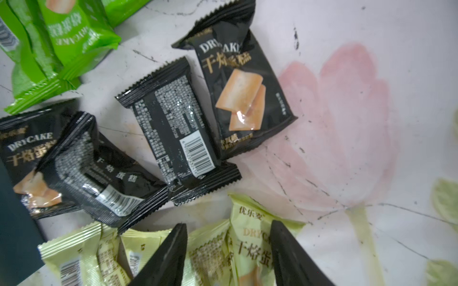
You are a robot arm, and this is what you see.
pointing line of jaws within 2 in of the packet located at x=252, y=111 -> nope
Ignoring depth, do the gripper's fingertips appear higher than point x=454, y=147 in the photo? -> nope
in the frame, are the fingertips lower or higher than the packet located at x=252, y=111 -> lower
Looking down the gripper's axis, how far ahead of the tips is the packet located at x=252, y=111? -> 1.0 in
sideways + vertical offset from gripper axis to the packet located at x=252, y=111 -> right 0.5 in; up 2.4 in
